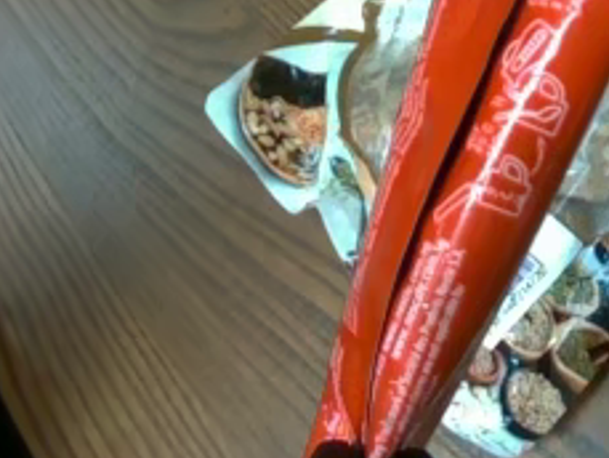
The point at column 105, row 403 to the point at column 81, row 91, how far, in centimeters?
13.8 centimeters
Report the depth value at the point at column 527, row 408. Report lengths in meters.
0.228 meters
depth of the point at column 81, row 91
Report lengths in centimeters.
39.6 centimeters
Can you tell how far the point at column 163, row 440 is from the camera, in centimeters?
33.7 centimeters
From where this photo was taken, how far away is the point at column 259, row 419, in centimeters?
30.9 centimeters
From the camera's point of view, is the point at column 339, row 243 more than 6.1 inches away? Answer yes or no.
Yes
